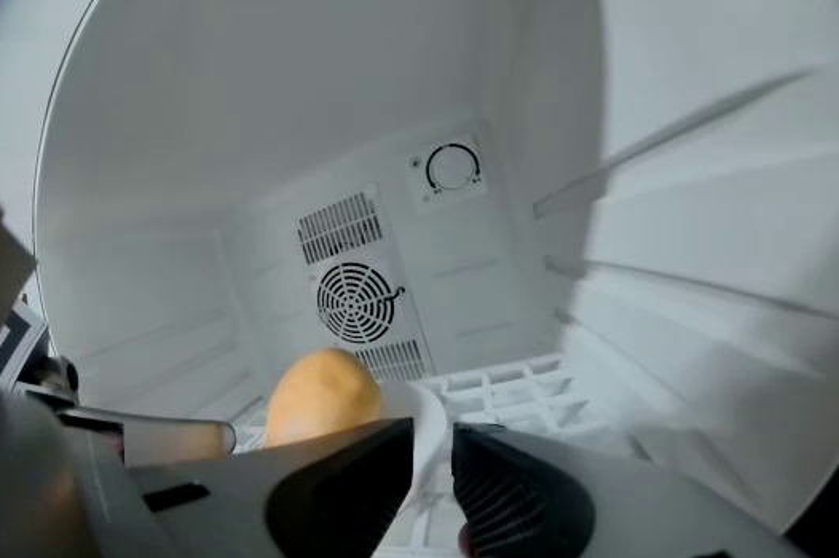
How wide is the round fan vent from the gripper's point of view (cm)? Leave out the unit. 8.0
